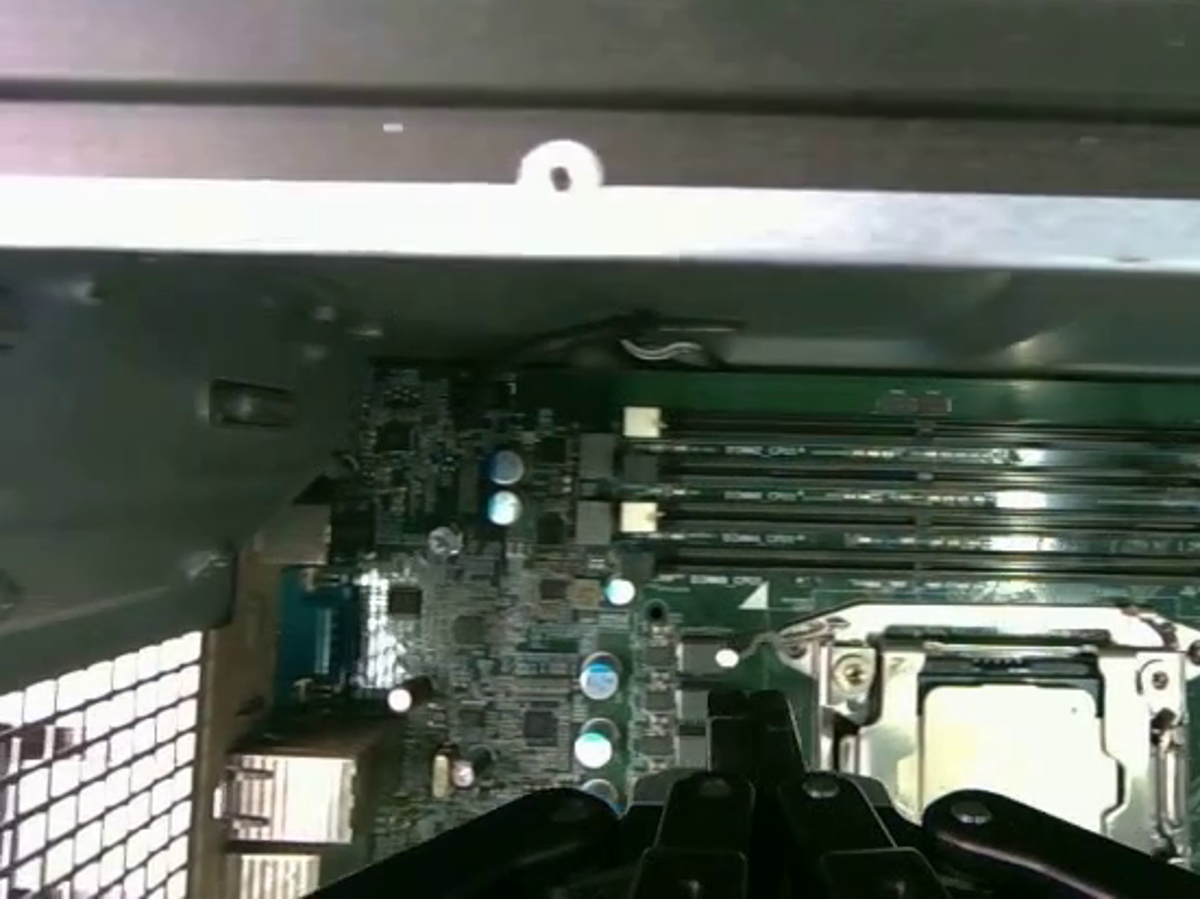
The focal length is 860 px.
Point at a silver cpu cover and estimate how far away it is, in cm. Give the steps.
Location: (1042, 704)
Edge pixels: (815, 682), (1185, 738)
Span in the image = √((1185 - 815)² + (738 - 682)²) = 374 px
Actual span ≈ 8.4 cm
Depth = focal length · actual span / span in the image = 860 · 8.4 / 374 = 19.3 cm
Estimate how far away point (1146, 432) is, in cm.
20.2
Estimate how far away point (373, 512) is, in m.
0.201
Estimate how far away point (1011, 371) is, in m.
0.202
